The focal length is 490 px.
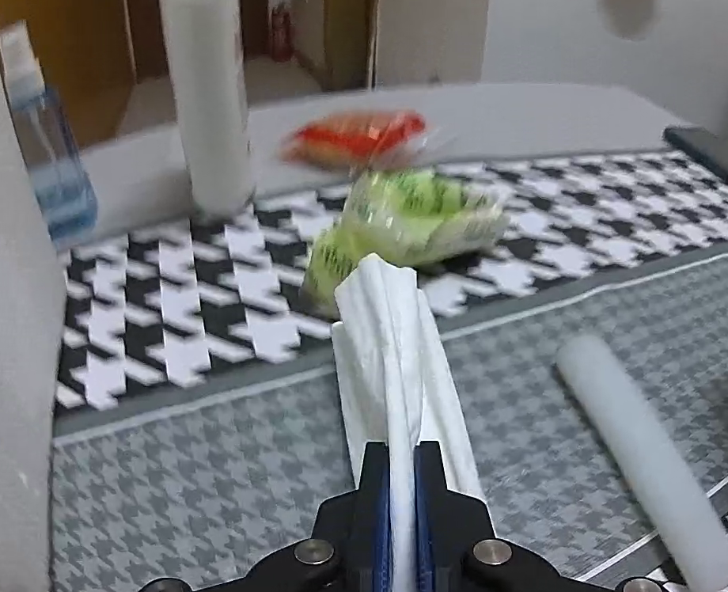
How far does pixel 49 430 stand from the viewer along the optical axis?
151mm

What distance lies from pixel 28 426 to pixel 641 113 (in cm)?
55.2

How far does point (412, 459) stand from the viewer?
4.35 inches

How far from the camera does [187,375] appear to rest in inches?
6.96

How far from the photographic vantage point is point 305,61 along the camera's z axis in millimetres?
3046

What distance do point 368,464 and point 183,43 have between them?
197mm

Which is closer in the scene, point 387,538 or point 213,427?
point 387,538

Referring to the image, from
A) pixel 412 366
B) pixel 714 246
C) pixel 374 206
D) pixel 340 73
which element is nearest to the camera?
pixel 412 366

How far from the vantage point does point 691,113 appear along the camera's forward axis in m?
1.541

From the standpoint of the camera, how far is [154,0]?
9.238 feet

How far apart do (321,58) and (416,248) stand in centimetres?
288.3

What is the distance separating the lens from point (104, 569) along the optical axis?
11.8cm

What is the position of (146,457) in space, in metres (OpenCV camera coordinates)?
(-0.076, 0.054, 0.149)

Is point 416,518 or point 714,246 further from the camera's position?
point 714,246

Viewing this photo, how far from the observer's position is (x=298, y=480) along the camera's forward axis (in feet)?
0.473

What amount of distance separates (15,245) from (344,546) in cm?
16.5

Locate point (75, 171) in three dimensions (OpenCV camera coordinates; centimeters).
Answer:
(-17.2, -7.6, 24.7)

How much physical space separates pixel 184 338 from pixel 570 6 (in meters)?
1.444

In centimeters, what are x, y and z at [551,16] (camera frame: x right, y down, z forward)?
(51.2, -81.0, 115.1)

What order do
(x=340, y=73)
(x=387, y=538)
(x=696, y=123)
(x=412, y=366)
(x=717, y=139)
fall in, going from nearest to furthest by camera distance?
(x=387, y=538) < (x=412, y=366) < (x=717, y=139) < (x=696, y=123) < (x=340, y=73)

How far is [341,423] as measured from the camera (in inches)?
6.31

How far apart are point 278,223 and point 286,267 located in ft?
0.128

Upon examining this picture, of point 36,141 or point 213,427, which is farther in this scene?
point 36,141
